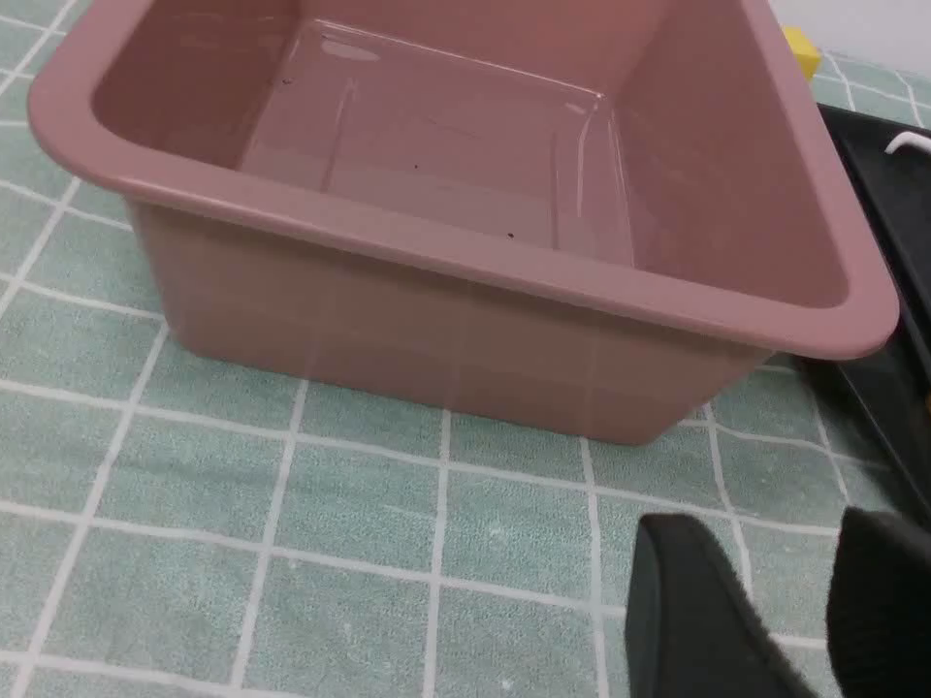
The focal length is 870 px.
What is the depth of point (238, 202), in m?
0.194
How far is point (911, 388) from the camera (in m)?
0.342
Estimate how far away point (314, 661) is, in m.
0.218
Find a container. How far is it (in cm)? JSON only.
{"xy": [430, 233], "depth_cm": 20.1}
